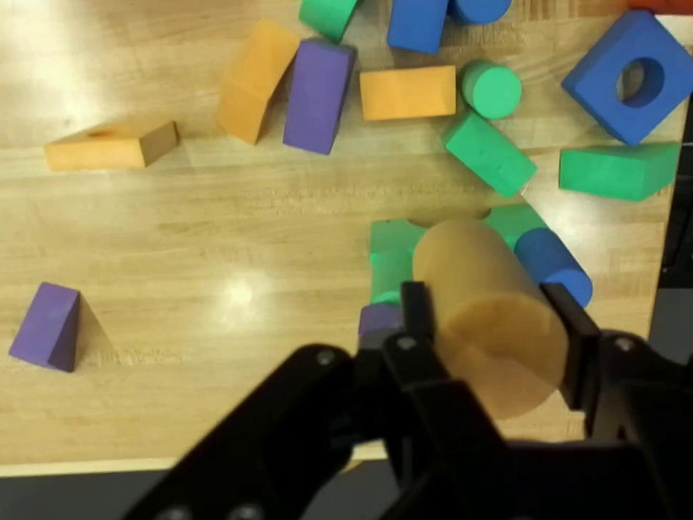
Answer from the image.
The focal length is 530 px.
Prompt: Next: the cylinder at pixel (465,253) or the surface at (328,338), which is closer to the camera?
A) the surface at (328,338)
B) the cylinder at pixel (465,253)
Response: B

Prompt: Next: the surface at (134,143) or the surface at (314,178), which is closer to the camera?
A) the surface at (314,178)
B) the surface at (134,143)
Response: B

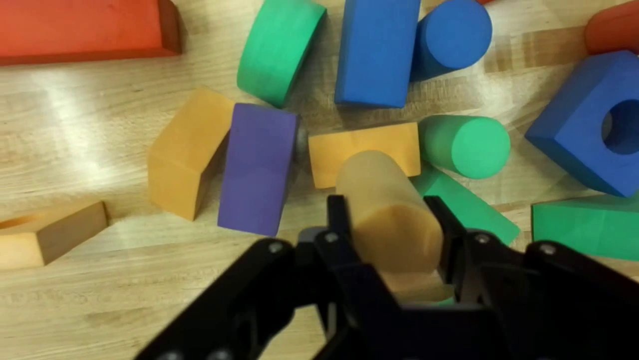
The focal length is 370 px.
Prompt: Next: the small orange rectangular block at pixel (329,150) or the thick purple rectangular block at pixel (257,169), which is closer to the camera?
A) the thick purple rectangular block
B) the small orange rectangular block
Response: A

Prompt: Next: the surface at (552,204) or the surface at (233,266), which is closer to the camera?
A) the surface at (552,204)
B) the surface at (233,266)
Response: B

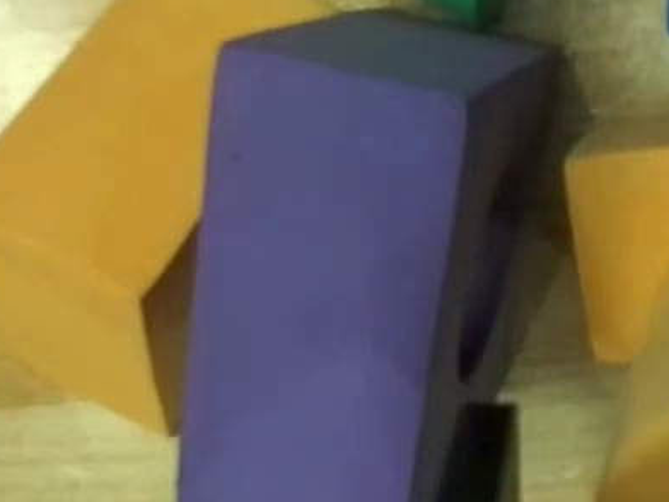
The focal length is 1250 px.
Prompt: Next: the surface at (398,472) or the surface at (28,31), which is closer to the camera?
A) the surface at (28,31)
B) the surface at (398,472)
Response: B

